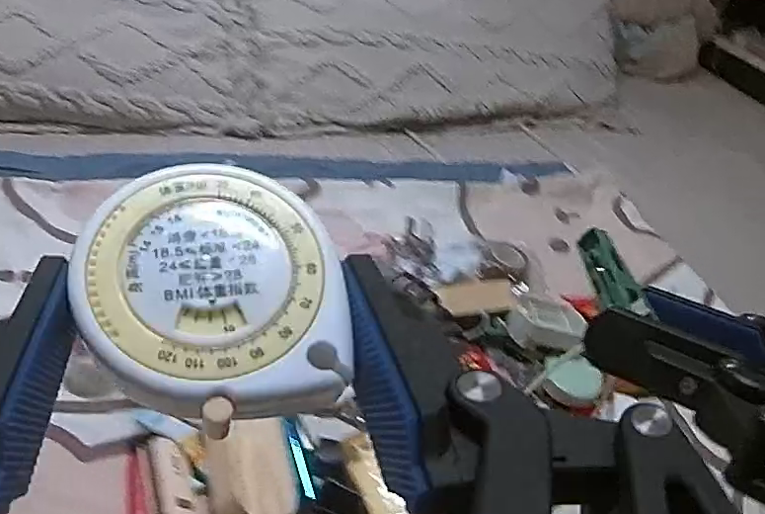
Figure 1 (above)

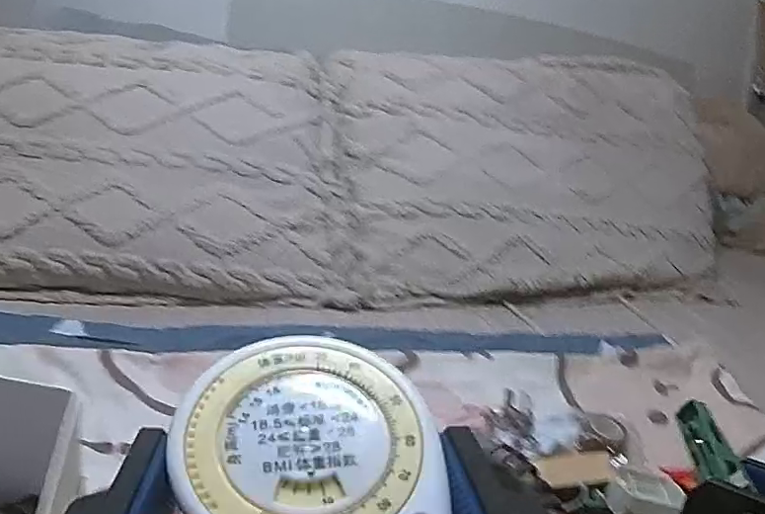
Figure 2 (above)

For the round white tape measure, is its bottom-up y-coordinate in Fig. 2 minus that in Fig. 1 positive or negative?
negative
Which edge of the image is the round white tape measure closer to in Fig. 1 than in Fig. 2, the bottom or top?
top
